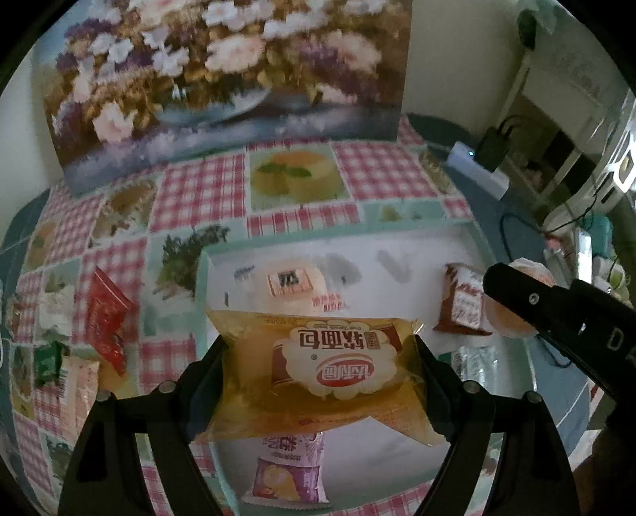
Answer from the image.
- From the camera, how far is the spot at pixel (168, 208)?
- 256 millimetres
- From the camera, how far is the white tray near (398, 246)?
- 246 millimetres
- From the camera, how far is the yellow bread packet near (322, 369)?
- 84 millimetres
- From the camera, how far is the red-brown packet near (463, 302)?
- 195 millimetres
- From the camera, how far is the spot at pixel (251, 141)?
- 309 millimetres
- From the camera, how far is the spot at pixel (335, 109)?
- 294 millimetres
